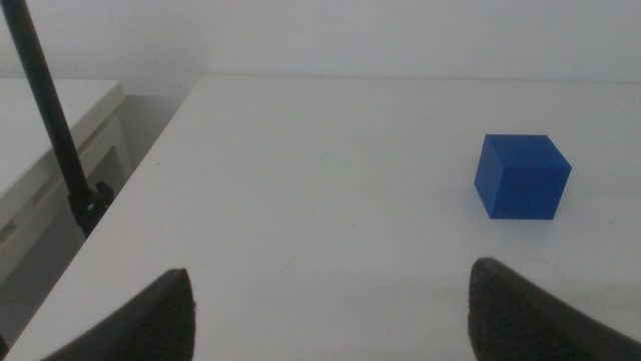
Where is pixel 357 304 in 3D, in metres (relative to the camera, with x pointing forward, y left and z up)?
(0.293, -0.020, -0.078)

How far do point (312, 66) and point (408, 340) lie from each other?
433 millimetres

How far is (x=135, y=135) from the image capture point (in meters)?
0.698

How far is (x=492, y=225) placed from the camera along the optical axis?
0.359 meters

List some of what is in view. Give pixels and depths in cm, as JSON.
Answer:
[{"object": "blue cube", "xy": [522, 177], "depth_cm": 33.7}]

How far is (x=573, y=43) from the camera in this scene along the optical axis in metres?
0.577

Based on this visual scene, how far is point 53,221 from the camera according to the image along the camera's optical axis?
1.592 ft

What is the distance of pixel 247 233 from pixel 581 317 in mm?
288

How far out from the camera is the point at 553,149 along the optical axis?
1.159ft

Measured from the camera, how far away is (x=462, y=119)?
0.515 m

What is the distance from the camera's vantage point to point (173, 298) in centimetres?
10.3

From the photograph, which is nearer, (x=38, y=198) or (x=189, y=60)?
(x=38, y=198)

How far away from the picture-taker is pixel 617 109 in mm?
529

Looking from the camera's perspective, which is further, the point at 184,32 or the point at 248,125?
the point at 184,32

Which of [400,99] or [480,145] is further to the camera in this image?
[400,99]

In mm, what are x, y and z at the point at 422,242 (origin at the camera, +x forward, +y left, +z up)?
(342, -73, -45)

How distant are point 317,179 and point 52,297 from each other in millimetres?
221

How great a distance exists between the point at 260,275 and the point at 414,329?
0.109m
